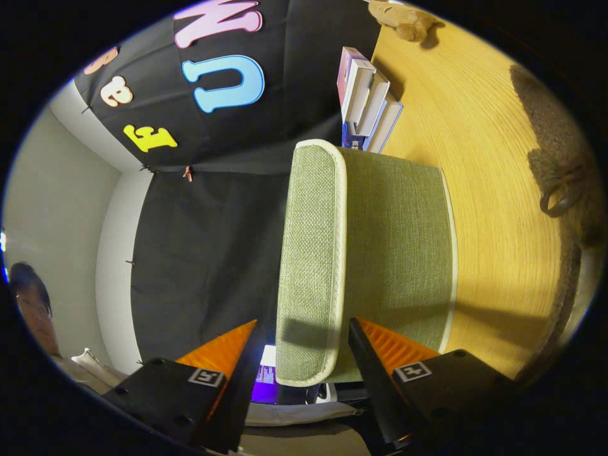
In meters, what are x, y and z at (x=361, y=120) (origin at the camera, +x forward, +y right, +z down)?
(0.342, 0.110, -0.241)

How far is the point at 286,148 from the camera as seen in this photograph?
3.431ft

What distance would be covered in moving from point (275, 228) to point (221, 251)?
355mm

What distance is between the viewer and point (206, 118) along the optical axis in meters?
0.779

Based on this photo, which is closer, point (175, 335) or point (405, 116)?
point (405, 116)

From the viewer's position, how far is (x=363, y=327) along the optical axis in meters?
0.124

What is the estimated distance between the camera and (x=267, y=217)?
3.824 ft

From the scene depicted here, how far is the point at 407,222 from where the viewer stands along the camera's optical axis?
177 millimetres

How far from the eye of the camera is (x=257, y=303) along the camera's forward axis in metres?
1.039

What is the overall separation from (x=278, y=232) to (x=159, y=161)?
42.09 inches

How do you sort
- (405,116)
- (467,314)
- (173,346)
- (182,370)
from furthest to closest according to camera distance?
(173,346)
(405,116)
(467,314)
(182,370)

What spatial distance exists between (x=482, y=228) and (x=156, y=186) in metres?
1.850

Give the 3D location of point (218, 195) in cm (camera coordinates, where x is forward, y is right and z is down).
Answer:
(124.0, -54.4, -24.3)

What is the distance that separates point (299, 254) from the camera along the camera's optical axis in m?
0.151

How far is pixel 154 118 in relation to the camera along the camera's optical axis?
0.706m

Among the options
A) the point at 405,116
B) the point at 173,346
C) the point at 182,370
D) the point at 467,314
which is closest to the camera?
the point at 182,370

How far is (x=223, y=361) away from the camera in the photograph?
3.08 inches

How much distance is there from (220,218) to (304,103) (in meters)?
0.878

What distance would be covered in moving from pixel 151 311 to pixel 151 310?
12 mm

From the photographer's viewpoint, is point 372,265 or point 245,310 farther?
point 245,310

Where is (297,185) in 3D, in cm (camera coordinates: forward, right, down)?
(16.3, -0.5, -3.9)

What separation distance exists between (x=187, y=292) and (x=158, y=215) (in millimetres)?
690

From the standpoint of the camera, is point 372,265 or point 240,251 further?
point 240,251
